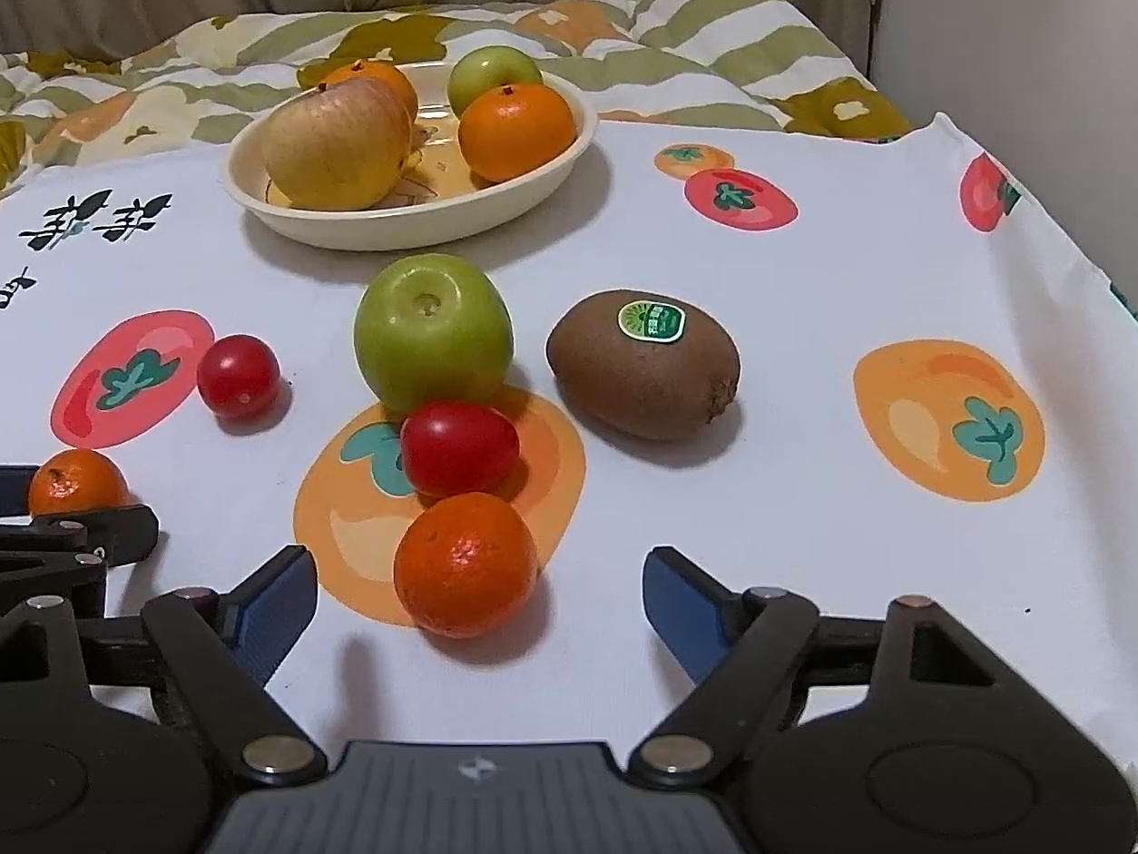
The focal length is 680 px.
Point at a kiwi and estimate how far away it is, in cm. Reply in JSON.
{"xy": [643, 364], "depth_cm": 19.7}
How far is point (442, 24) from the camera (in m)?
0.933
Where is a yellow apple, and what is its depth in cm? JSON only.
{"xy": [337, 142], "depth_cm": 28.1}
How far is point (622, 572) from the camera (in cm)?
18.7
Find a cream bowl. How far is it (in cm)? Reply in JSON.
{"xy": [373, 226], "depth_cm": 27.1}
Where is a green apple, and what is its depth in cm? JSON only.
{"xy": [432, 329], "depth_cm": 20.5}
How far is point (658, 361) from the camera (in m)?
0.196
